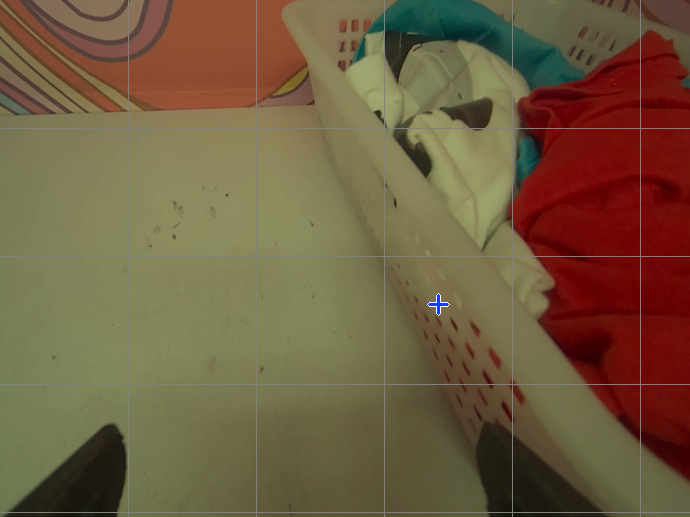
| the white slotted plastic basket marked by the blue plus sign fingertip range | 3.4 in. |
